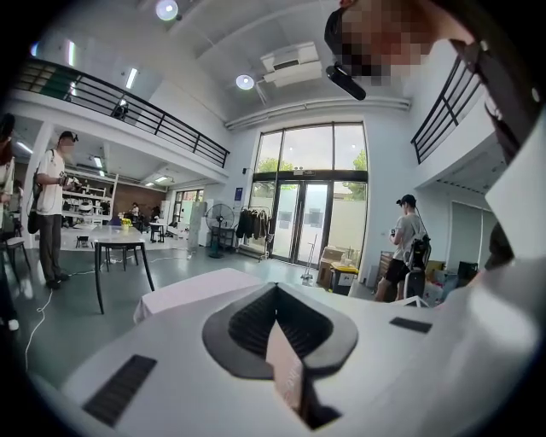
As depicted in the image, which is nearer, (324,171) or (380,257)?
(380,257)

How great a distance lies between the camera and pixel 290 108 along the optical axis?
331.1cm

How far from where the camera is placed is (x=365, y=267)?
256.8 centimetres

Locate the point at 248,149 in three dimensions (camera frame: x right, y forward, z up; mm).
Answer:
(-855, 4213, 2455)

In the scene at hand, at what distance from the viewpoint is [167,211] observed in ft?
20.364

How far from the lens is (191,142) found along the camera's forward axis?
131.07 inches

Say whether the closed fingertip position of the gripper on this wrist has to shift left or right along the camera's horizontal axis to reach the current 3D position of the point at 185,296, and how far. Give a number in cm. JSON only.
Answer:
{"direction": "left", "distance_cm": 42.0}

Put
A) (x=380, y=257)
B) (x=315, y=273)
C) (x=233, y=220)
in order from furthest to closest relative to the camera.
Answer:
1. (x=233, y=220)
2. (x=315, y=273)
3. (x=380, y=257)

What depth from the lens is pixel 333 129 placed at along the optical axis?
3.321 metres

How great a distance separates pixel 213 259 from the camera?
3114 mm

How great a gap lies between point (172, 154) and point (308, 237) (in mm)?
4433

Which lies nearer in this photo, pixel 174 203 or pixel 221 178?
pixel 221 178

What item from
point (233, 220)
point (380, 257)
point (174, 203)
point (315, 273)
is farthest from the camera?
point (174, 203)

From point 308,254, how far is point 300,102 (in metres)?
4.530

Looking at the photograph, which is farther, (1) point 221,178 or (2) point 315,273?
(1) point 221,178

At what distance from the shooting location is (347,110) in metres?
2.844

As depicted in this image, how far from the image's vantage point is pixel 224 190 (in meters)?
4.526

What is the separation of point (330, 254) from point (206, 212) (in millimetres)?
4132

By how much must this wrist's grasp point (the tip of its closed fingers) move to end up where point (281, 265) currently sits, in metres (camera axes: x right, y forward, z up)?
(0.235, 3.187, -1.200)

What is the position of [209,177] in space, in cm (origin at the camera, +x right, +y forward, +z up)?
(-217.9, 406.6, 140.8)

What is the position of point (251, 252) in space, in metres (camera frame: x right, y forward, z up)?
(-0.687, 4.002, -1.070)

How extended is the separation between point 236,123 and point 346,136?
3.946 m

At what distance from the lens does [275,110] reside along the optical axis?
11.458 feet

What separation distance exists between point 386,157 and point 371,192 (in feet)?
3.522

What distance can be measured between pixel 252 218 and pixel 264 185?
1.222 meters

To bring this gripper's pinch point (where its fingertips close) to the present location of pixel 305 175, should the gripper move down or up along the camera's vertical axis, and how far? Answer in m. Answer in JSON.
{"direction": "up", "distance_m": 1.311}

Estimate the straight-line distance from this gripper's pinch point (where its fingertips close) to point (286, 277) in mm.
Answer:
2739
